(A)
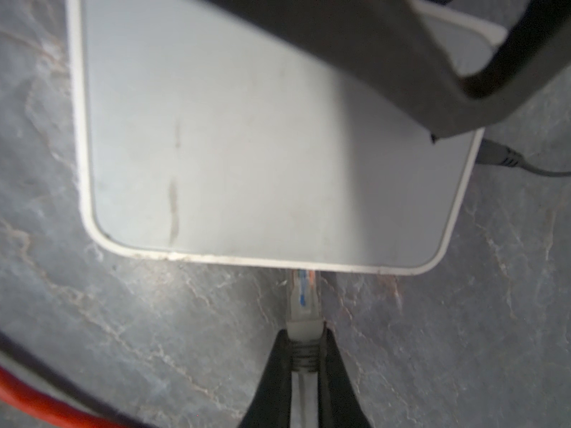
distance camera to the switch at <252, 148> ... 6.4 cm
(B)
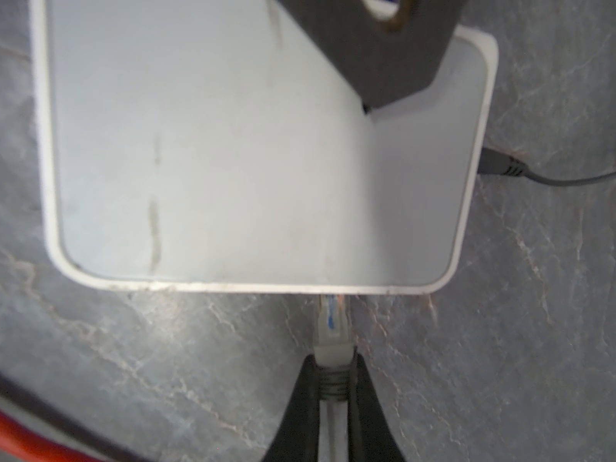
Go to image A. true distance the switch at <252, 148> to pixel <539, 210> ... 13.2 cm
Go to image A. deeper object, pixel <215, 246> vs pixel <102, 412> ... Pixel <102, 412>
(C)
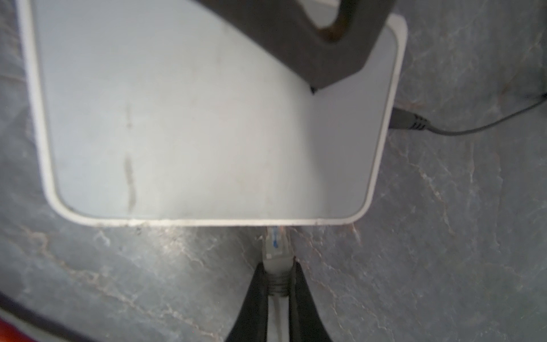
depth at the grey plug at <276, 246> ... 8.6 cm
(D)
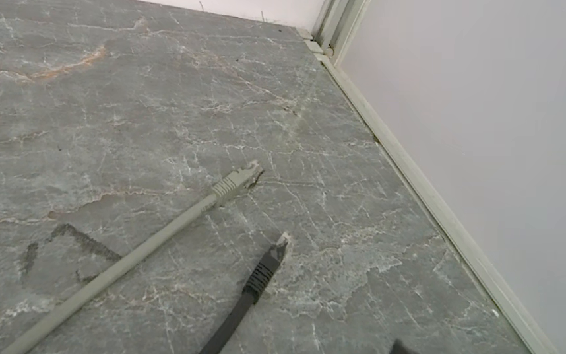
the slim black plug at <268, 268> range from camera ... 23.0 cm
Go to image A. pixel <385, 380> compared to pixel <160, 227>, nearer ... Pixel <160, 227>
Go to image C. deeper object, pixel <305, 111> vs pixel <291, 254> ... Pixel <291, 254>
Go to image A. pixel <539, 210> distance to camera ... 10.2 cm
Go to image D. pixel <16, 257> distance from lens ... 19.0 cm
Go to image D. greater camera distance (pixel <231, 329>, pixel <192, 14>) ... Pixel <192, 14>
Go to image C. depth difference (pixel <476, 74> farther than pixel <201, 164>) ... 3.9 cm
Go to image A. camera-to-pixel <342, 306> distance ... 10.5 cm
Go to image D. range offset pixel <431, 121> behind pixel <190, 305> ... 22.6 cm
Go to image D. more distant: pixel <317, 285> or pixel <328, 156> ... Pixel <328, 156>
